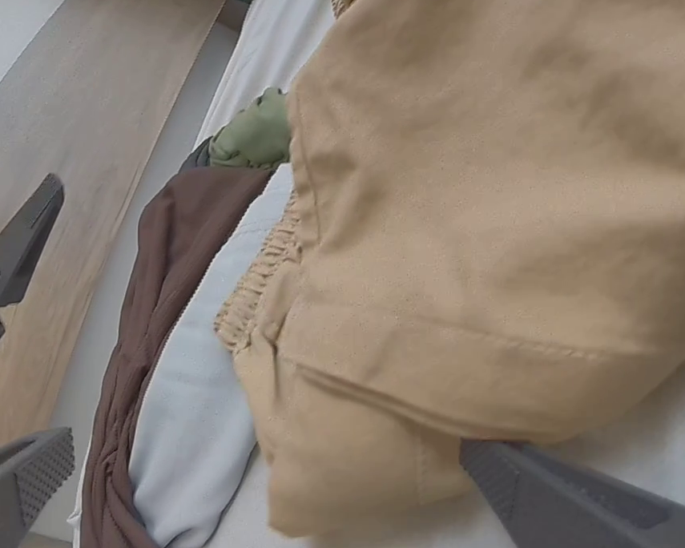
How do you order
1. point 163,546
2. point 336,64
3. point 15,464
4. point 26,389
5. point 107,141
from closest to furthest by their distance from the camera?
point 15,464 < point 336,64 < point 163,546 < point 26,389 < point 107,141

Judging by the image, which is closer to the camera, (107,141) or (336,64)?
(336,64)

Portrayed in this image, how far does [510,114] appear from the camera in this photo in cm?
9.7

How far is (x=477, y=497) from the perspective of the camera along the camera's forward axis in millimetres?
109

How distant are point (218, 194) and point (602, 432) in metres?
0.307

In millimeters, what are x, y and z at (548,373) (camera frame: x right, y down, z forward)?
(41, 20, 80)

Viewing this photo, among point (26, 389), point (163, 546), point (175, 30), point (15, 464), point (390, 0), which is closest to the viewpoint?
point (15, 464)

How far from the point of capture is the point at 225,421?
0.737ft

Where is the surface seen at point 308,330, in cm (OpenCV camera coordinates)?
(-1.1, 1.8, 13.6)

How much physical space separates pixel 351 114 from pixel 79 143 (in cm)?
83.5

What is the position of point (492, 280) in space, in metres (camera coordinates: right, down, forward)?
(0.033, 0.002, 0.093)

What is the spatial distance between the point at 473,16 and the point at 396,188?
0.055 m

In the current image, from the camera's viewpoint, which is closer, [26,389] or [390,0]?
[390,0]

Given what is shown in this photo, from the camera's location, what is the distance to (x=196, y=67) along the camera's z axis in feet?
3.043

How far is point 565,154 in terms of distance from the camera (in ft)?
0.278

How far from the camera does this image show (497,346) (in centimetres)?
8.8

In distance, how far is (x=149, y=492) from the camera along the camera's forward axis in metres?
0.243

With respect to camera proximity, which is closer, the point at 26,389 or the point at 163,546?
the point at 163,546

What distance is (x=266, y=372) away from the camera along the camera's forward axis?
0.189 m

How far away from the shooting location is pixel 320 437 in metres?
0.122

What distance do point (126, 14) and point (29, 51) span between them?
0.899ft

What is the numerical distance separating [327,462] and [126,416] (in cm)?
22.0
